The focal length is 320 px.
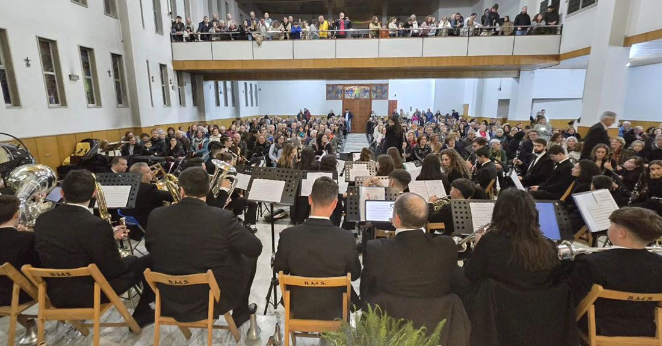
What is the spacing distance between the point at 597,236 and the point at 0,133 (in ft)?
31.1

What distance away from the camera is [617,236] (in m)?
2.01

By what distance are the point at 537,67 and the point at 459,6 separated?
27.7ft

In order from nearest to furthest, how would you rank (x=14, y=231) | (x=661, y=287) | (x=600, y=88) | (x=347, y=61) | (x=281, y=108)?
1. (x=661, y=287)
2. (x=14, y=231)
3. (x=600, y=88)
4. (x=347, y=61)
5. (x=281, y=108)

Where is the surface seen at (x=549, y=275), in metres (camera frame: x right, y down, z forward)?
(1.36, 0.64, 2.01)

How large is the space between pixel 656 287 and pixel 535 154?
411cm

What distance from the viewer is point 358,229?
4738 mm

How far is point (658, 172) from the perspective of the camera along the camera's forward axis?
12.8ft

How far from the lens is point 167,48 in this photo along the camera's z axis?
12.1 metres

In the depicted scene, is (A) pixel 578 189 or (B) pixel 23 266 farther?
(A) pixel 578 189

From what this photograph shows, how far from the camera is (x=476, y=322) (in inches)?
79.4

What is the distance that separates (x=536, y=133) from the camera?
7.17 m

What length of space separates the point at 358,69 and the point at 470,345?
12031 millimetres

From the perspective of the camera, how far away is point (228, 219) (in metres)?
2.25

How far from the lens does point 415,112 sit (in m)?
20.4

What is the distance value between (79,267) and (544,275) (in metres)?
3.06

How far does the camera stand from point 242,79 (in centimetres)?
1412

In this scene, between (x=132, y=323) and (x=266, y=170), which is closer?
(x=132, y=323)

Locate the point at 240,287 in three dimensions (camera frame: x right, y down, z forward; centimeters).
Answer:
(-70, 89, 251)

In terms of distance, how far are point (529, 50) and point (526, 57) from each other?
0.26 m

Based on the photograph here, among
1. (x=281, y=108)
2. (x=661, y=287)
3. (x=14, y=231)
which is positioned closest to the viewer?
(x=661, y=287)

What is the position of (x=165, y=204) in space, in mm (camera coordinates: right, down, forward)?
(-1959, 377, 3816)
